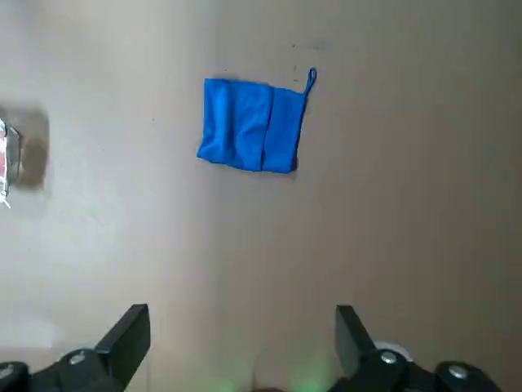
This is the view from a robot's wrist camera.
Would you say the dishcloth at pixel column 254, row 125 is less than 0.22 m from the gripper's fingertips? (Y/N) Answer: N
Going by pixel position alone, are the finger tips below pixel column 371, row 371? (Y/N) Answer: N
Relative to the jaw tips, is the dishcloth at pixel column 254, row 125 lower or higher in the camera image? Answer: higher
